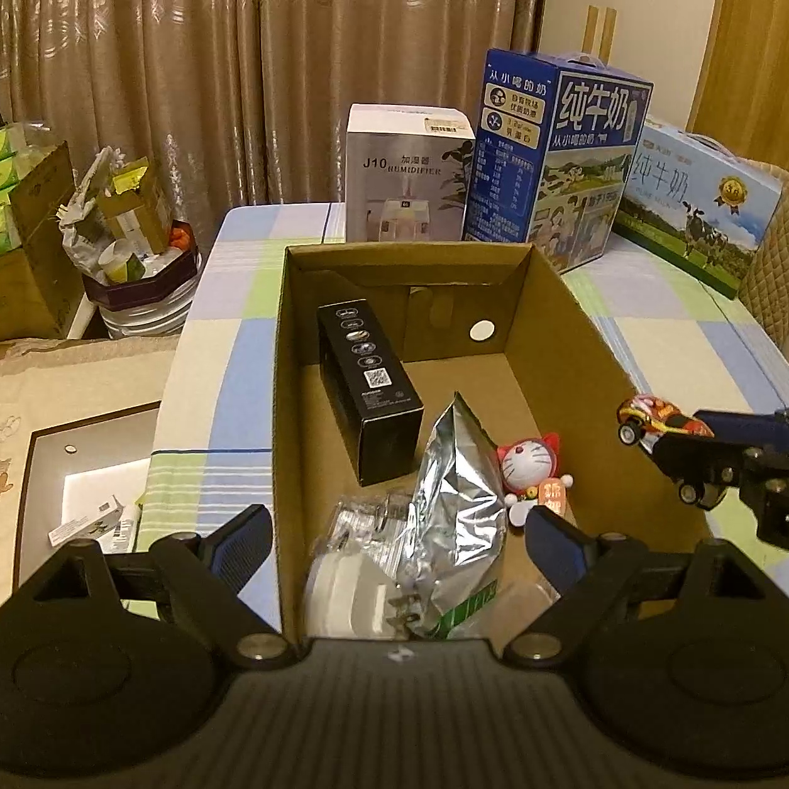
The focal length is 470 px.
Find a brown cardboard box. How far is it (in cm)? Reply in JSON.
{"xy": [137, 214], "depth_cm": 85.6}
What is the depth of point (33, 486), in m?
0.506
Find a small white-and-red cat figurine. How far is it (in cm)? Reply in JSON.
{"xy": [529, 464], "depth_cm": 33.1}
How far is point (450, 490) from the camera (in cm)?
29.6
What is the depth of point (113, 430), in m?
0.596
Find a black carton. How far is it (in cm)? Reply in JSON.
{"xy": [372, 395], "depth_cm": 31.5}
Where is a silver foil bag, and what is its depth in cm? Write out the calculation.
Pixel: (456, 532)
Endpoints: (409, 509), (507, 525)
Size in pixels = √((507 - 409)² + (525 - 509)²) = 99 px
Physical size ≈ 6.3 cm
Distance = focal length · physical size / size in pixels = 470 · 6.3 / 99 = 29.9 cm
